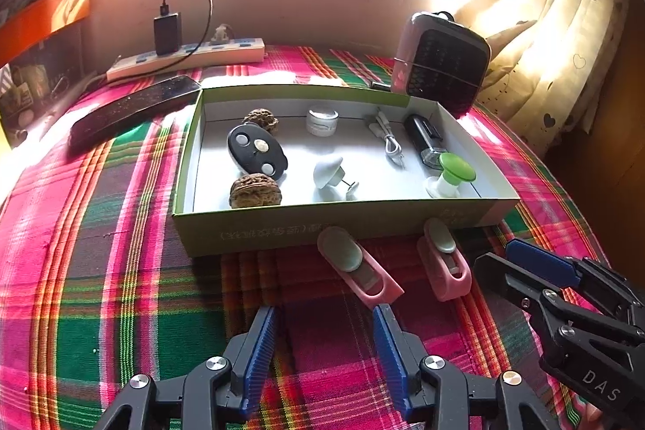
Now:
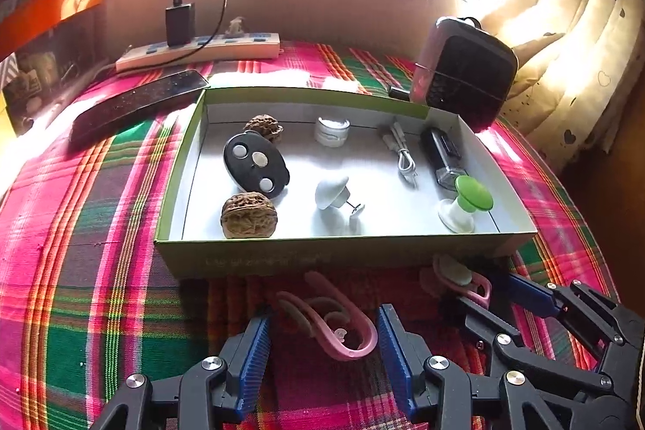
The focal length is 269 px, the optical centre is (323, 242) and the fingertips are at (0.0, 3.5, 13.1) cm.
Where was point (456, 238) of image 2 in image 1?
[444, 202]
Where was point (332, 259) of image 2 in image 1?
[335, 227]
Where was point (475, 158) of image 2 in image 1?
[456, 139]
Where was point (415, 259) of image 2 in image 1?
[410, 225]
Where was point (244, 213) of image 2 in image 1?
[252, 190]
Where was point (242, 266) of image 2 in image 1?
[255, 237]
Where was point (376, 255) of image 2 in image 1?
[375, 223]
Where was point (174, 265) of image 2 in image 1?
[189, 242]
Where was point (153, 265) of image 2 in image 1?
[165, 248]
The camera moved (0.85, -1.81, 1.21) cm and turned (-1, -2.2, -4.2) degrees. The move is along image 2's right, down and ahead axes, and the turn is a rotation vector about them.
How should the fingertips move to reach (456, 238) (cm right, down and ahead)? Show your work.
Same point in image 1: (444, 202)
Lens distortion: small
With the camera's turn undone = (444, 202) rotated by (1, 2.2, 4.2) degrees = (460, 206)
Parallax in y = 206 - 238 = -32 px
Pixels from centre = 206 - 242 = -36 px
Depth = (focal length * move down - pixels from centre * move ahead) / parallax = (269 * (-1.81) - (-36) * 1.21) / (-32) = (-486.89 - (-43.56)) / (-32) = -443.33 / (-32) = 13.9 cm
Right of the camera ~ 7.6 cm
Down from the camera ~ -0.2 cm
From the fingertips = (right, down, depth) - fingertips = (7.6, -0.2, 13.9) - (0.0, 3.5, 13.1) = (7.6, -3.7, 0.8) cm
Would the fingertips close on that exact spot? no
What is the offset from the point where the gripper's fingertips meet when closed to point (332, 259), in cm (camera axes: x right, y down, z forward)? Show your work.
Same point in image 1: (335, 227)
Lens distortion: small
With the camera's turn undone = (335, 227) rotated by (1, 2.2, 4.2) degrees = (347, 224)
Parallax in y = 224 - 259 = -35 px
Pixels from centre = 224 - 242 = -18 px
Depth = (focal length * move down - pixels from centre * move ahead) / parallax = (269 * (-1.81) - (-18) * 1.21) / (-35) = (-486.89 - (-21.78)) / (-35) = -465.11 / (-35) = 13.3 cm
Right of the camera = (x - centre x) * depth / focal length = (332 - 323) * 13.3 / 269 = 0.4 cm
Down from the camera = (y - centre y) * depth / focal length = (259 - 242) * 13.3 / 269 = 0.8 cm
From the fingertips = (right, down, depth) - fingertips = (0.4, 0.8, 13.3) - (0.0, 3.5, 13.1) = (0.4, -2.7, 0.2) cm
Would the fingertips close on that exact spot? no
